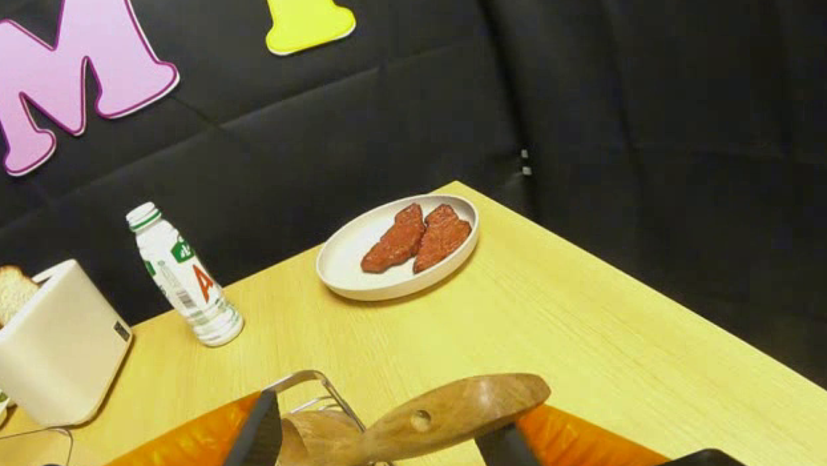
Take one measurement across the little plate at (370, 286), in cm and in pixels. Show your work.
Real size ≈ 20.9 cm
Edges: (322, 281), (477, 215)
Size in the image = √((477 - 322)² + (281 - 215)²) = 168 px
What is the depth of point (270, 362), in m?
0.416
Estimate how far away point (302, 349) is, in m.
0.421
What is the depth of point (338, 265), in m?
0.538
